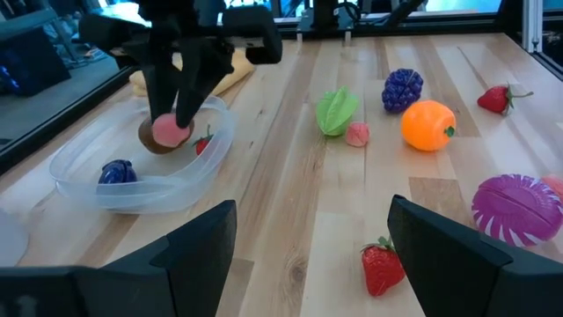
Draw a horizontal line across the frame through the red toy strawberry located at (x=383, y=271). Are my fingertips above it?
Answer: Yes.
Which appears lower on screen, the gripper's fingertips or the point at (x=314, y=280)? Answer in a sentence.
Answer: The point at (x=314, y=280) is lower in the picture.
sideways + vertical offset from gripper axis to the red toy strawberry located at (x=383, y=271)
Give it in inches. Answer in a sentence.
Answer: Shift 2.3 in right and 3.3 in down.
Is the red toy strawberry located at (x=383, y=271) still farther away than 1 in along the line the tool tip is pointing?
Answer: Yes.
